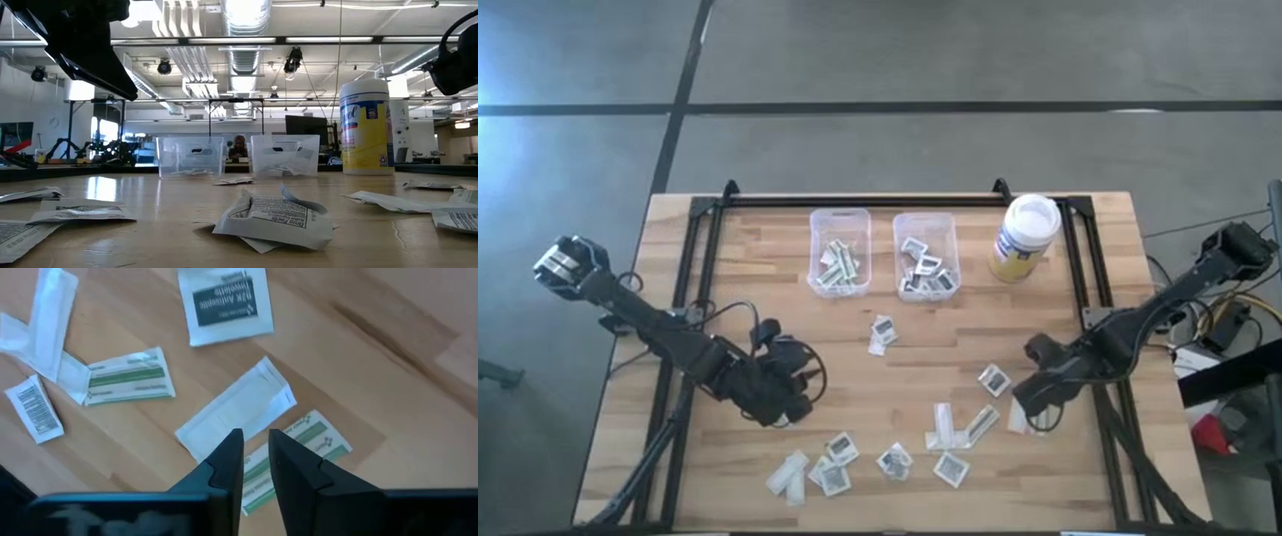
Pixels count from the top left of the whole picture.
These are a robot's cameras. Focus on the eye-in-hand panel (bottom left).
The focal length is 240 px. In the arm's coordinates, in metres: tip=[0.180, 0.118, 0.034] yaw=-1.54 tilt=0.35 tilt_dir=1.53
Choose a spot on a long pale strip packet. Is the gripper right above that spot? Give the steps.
Long pale strip packet: pixel (235, 413)
Where the gripper would land: (279, 408)
Error right in the picture ~ -0.029 m
Error up in the picture ~ -0.007 m
Picture right, in the arm's axes = (cos(yaw), sin(yaw)) = (cos(-1.54), sin(-1.54)) = (0.031, -1.000)
Picture up, in the arm's axes = (-sin(yaw), cos(yaw)) = (1.000, 0.031)
Move = error right * picture right + error up * picture up = -0.029 * (0.031, -1.000) + (-0.007) * (1.000, 0.031) = (-0.008, 0.029) m
New position = tip + move = (0.180, 0.118) + (-0.008, 0.029) = (0.172, 0.147) m
Length of the move = sqrt((-0.008)**2 + 0.029**2) = 0.030 m
Lined up (within 0.02 m)? 0.030 >= 0.02, so no
